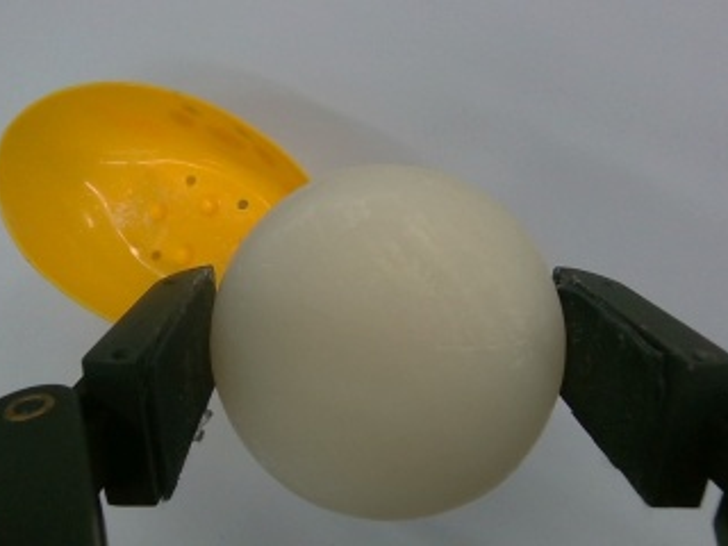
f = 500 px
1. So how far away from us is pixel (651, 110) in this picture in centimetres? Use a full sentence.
Pixel (651, 110) lies at roughly 19.5 cm from the camera.
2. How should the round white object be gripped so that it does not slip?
Gently and evenly, across its middle.
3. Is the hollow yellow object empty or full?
It appears empty.
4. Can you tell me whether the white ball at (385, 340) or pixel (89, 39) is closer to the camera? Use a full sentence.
Between the white ball at (385, 340) and pixel (89, 39), the one more in the foreground is the white ball at (385, 340).
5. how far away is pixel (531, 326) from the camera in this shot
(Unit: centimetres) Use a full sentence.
The camera sees pixel (531, 326) at a depth of 8.7 cm.
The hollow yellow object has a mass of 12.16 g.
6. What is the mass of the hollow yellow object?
12.16 g
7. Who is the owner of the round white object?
The photo does not show who owns the round white object, so I cannot tell.
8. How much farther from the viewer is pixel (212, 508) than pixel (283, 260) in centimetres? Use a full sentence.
From the viewpoint, pixel (212, 508) is farther than pixel (283, 260) by approximately 10.5 cm.
